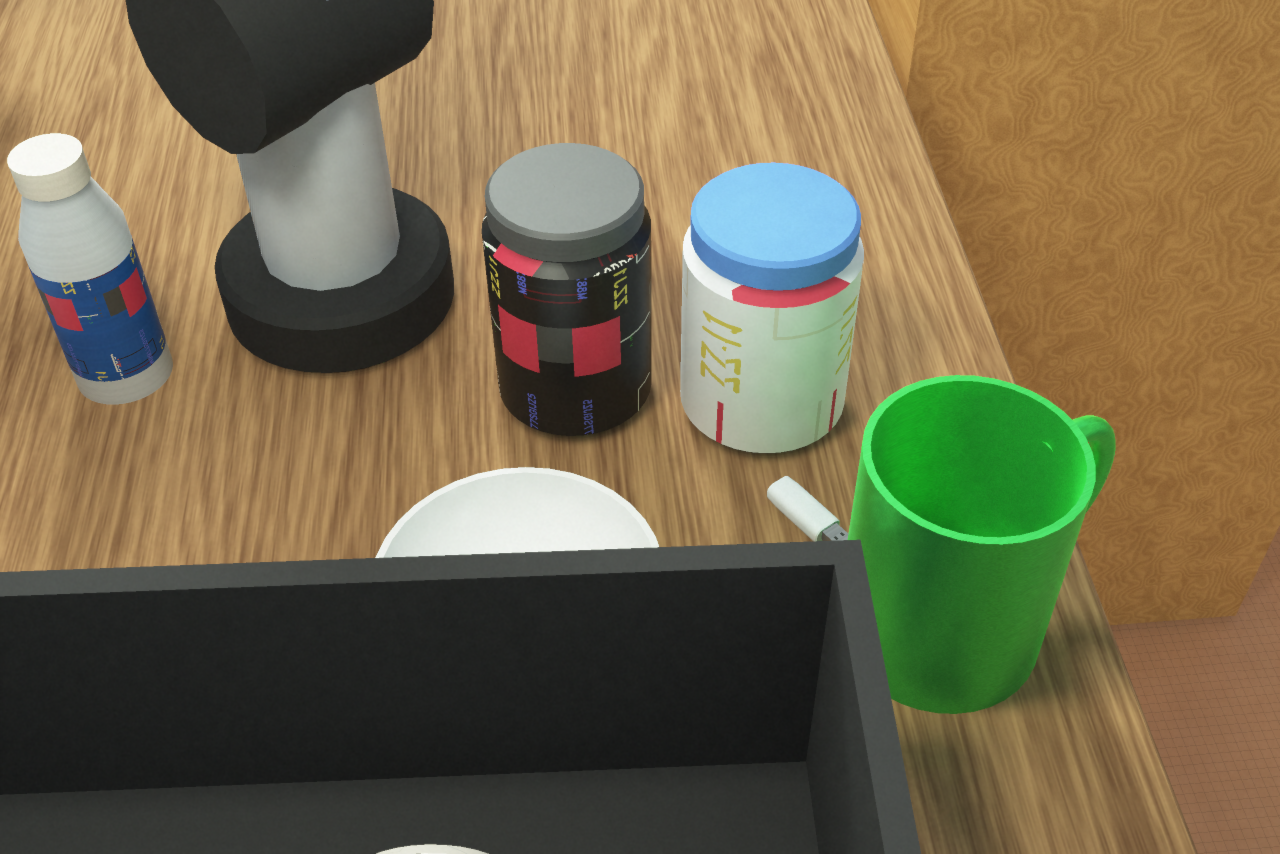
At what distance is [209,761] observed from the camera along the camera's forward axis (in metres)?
0.514

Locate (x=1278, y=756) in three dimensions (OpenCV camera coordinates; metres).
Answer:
(0.677, 0.349, 1.516)

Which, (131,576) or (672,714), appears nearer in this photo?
(131,576)

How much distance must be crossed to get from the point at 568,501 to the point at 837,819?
191mm

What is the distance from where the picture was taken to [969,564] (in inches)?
19.04

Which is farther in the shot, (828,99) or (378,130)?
(828,99)

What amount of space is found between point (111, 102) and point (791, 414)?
1.564 feet

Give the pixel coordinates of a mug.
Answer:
(981,484)

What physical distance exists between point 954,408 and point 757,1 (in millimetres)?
466

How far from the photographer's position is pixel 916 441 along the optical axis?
0.549m

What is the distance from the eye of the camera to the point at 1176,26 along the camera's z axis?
107.0 cm

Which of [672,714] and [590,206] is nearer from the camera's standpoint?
[672,714]

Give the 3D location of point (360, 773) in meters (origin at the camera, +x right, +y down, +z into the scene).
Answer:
(-0.102, 0.127, 0.524)

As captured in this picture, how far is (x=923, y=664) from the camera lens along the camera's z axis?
0.529 metres

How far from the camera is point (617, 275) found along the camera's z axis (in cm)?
58.6

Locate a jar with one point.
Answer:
(769, 306)

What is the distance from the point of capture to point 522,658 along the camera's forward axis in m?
0.476

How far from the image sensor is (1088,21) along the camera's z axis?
3.478 ft

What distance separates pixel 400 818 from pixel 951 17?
75.9 cm
